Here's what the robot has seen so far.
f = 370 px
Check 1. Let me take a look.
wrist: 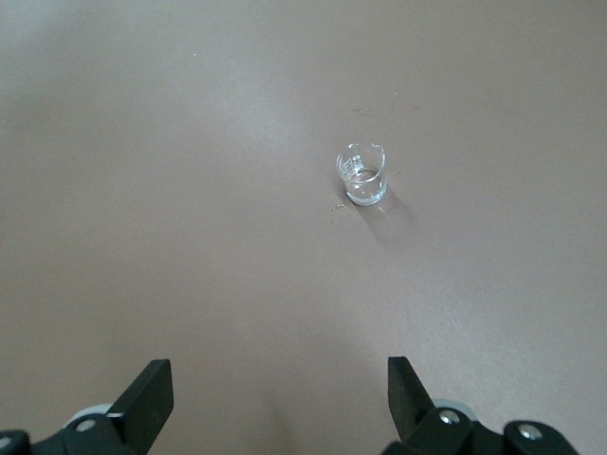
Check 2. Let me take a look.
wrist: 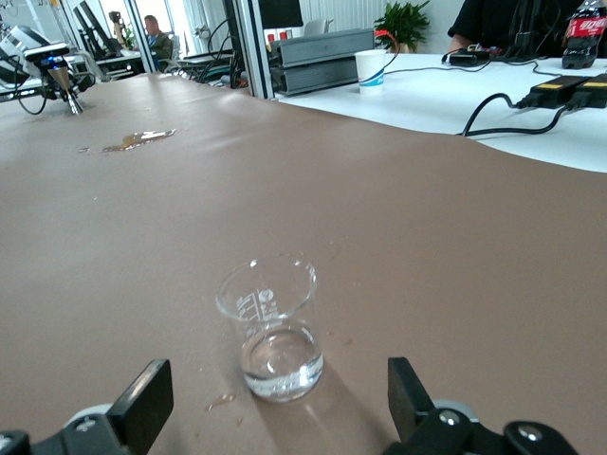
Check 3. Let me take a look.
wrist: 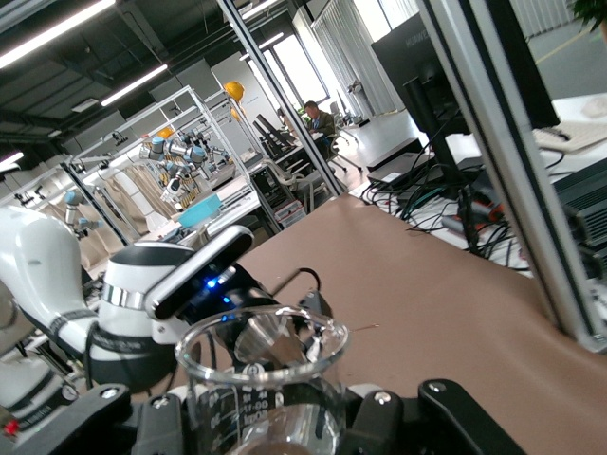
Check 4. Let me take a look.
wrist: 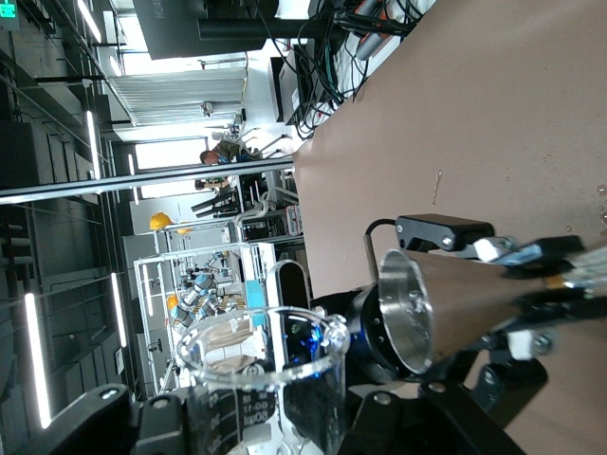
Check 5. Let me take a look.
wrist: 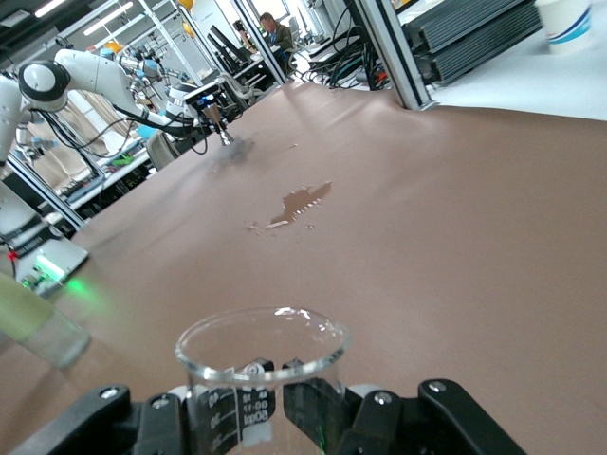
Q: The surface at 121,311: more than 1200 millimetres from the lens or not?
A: no
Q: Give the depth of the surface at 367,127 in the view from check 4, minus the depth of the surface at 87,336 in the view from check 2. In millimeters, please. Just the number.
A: 542
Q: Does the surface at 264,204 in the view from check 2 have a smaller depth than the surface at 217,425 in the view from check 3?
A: no
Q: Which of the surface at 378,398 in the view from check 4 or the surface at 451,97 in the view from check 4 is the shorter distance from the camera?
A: surface at 378,398 in the view from check 4
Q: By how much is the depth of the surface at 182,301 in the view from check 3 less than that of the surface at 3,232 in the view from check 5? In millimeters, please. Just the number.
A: 737
